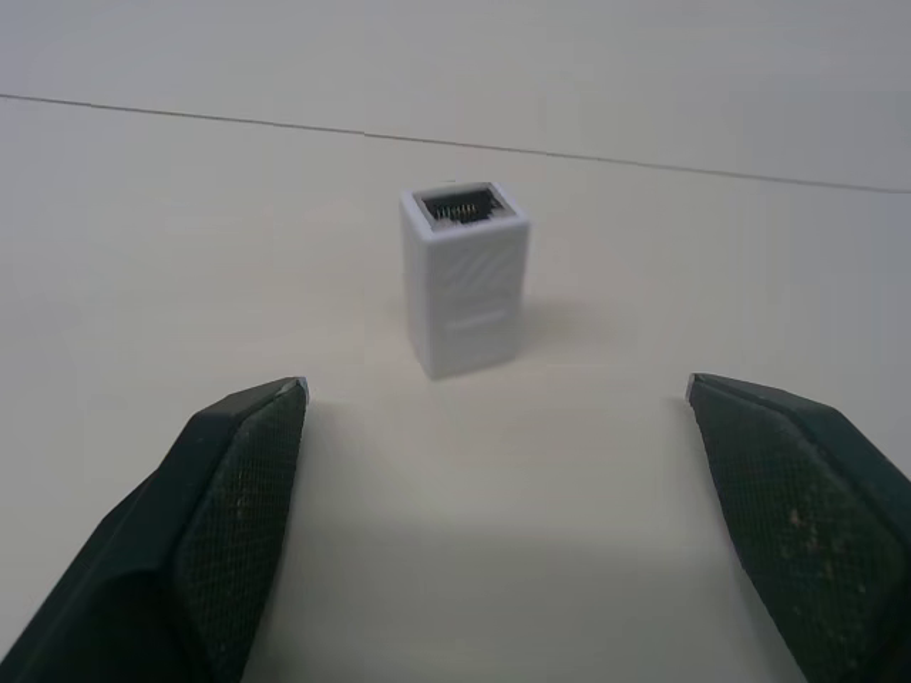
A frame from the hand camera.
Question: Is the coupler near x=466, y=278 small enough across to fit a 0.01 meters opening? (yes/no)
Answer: no

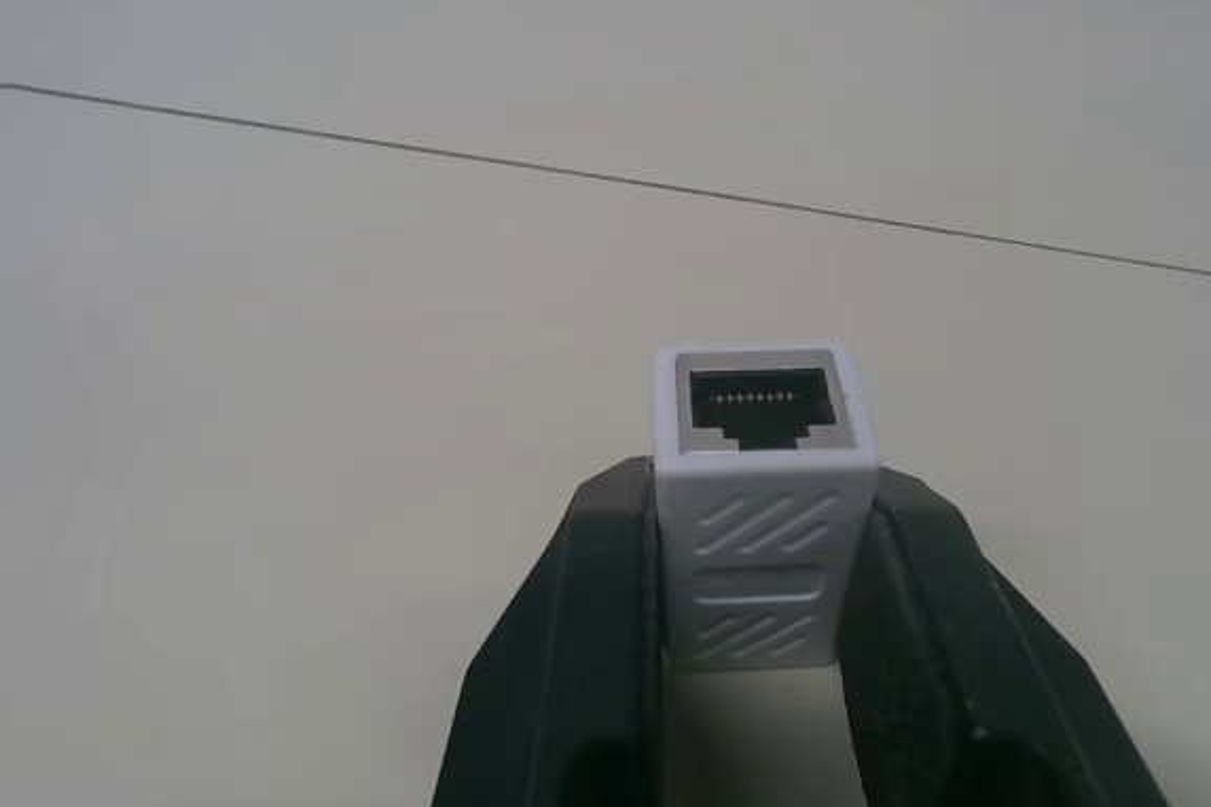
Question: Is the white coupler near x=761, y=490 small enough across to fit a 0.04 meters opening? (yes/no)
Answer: yes

